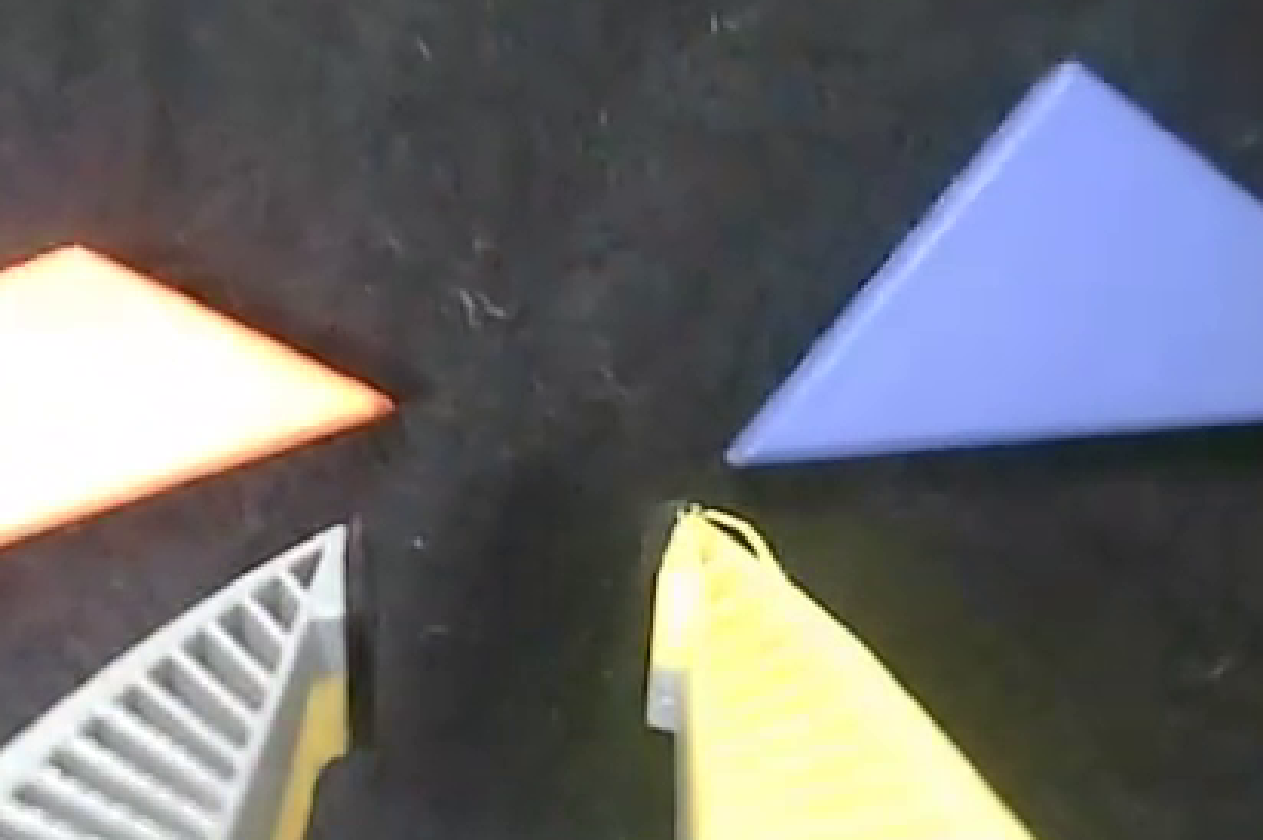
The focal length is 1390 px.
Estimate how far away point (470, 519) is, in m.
0.15
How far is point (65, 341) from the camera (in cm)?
15.0
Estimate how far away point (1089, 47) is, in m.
0.14
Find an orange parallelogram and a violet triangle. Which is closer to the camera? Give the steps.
Orange parallelogram: at (26, 400), depth ≈ 15.0 cm
Violet triangle: at (1111, 298), depth ≈ 12.7 cm
Compare the depths: 12.7 < 15.0
Closer to the camera: violet triangle
